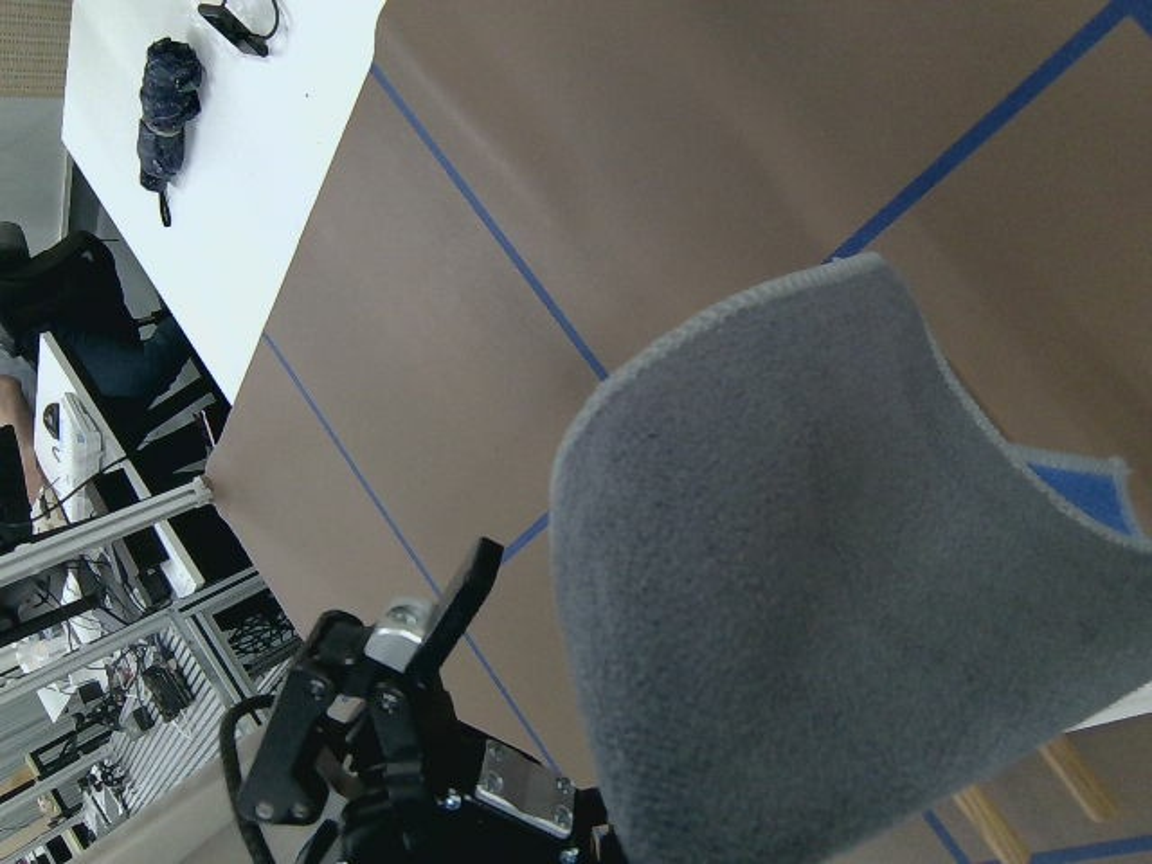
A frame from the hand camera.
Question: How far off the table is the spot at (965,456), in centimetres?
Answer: 24.1 centimeters

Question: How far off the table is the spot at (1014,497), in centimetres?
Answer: 24.0 centimeters

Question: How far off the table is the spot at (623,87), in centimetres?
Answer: 0.0 centimeters

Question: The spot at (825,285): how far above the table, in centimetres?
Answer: 23.8 centimeters

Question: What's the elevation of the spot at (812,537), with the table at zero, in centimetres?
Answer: 29.8 centimeters

